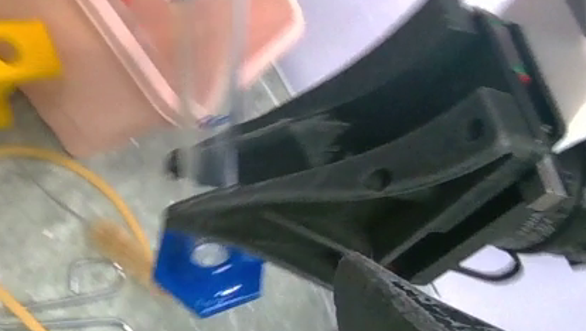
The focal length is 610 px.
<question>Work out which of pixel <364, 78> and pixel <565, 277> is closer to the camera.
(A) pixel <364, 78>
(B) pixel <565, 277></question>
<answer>A</answer>
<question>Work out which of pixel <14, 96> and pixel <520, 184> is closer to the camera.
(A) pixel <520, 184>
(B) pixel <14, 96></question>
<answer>A</answer>
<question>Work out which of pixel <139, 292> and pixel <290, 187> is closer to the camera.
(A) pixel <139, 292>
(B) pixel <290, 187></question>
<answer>B</answer>
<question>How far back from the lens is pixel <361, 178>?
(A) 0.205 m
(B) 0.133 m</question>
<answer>A</answer>
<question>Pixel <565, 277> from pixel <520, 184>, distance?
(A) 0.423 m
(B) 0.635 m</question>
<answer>B</answer>
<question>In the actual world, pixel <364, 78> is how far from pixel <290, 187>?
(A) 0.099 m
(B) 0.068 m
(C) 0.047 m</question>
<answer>C</answer>
